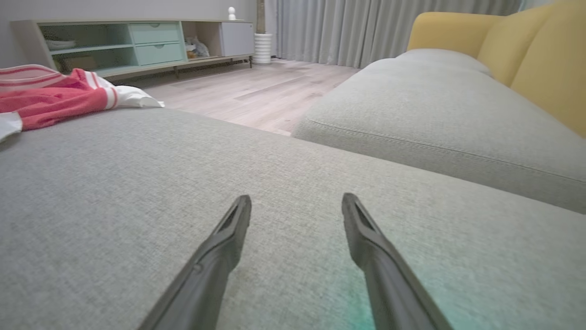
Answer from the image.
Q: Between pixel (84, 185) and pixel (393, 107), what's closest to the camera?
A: pixel (84, 185)
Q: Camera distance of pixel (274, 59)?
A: 355.4cm
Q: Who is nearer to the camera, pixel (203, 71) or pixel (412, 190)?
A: pixel (412, 190)
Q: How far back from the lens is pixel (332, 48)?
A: 325.0cm
